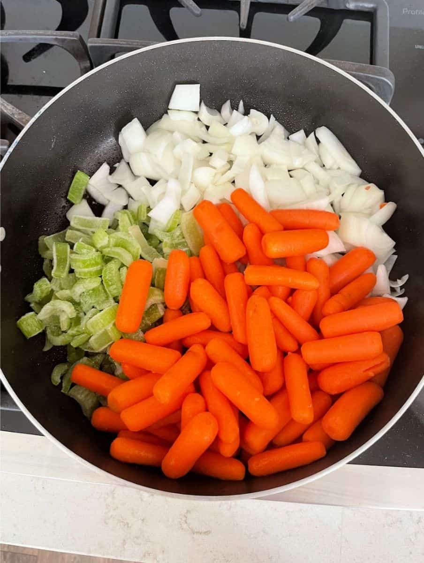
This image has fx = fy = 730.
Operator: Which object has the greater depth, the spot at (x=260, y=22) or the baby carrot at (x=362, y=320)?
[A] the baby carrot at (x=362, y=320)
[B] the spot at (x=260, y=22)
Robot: [B] the spot at (x=260, y=22)
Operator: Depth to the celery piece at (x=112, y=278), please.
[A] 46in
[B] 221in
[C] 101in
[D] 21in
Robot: [D] 21in
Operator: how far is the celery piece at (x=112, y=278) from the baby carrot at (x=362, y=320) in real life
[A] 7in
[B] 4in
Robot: [A] 7in
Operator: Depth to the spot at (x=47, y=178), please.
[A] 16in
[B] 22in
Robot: [B] 22in
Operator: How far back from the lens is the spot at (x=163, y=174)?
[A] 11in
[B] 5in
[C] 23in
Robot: [C] 23in
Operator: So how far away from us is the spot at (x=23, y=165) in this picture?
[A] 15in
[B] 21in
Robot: [B] 21in
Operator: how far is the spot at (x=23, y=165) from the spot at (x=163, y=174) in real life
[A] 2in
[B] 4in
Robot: [B] 4in
